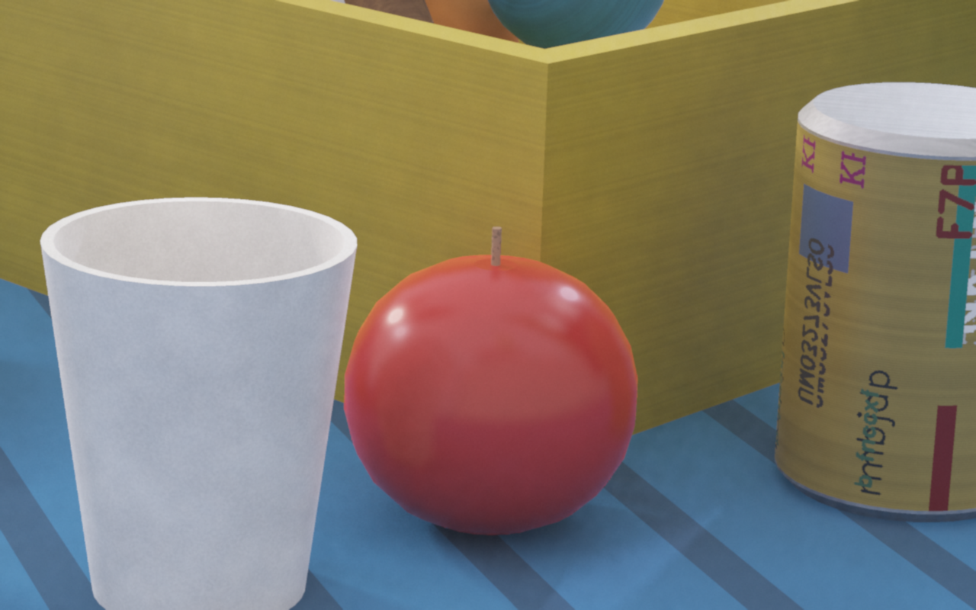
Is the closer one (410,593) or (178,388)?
(178,388)

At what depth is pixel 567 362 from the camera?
2.358ft

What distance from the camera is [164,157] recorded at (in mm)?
886

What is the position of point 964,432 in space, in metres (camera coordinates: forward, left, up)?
(0.760, -0.131, -0.035)

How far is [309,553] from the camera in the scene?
2.317 feet

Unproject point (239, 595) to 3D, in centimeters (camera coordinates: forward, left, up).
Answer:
(68.6, 6.1, -7.2)

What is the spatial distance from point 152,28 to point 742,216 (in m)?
0.196

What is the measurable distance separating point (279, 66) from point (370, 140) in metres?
0.043

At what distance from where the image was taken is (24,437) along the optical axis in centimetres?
81.2

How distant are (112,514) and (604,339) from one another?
0.139m

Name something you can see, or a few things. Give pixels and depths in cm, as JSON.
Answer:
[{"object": "cup", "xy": [198, 393], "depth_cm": 65.9}]

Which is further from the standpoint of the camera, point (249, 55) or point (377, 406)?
point (249, 55)

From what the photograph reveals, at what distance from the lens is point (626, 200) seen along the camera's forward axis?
803 mm

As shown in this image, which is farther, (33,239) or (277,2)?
(33,239)

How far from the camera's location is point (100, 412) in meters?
0.670

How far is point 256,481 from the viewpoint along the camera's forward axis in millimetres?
674

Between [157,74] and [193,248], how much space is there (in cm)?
17.3

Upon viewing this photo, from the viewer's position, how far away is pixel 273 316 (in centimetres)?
65.7
